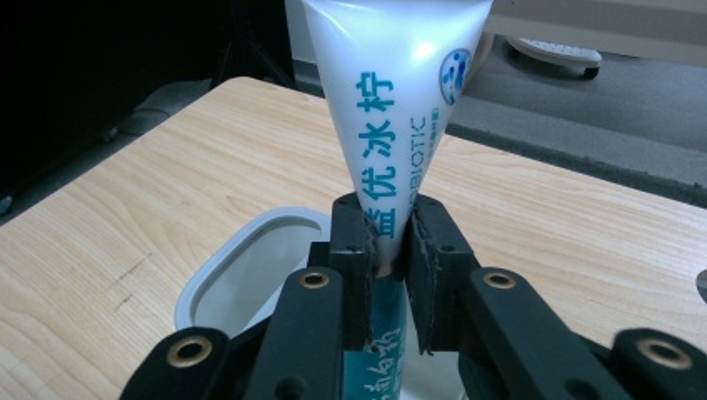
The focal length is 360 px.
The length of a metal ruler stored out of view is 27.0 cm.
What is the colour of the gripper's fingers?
The gripper's fingers are black.
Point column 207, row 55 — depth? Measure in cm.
144.1 centimeters
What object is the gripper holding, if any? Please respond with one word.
Tube
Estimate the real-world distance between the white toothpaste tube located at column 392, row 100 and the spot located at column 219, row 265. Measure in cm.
11.3 centimeters
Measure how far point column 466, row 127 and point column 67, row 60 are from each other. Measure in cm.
130.0 centimeters
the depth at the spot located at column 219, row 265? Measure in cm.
15.4 centimeters
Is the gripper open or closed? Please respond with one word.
Closed
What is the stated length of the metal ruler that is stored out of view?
27.0 cm
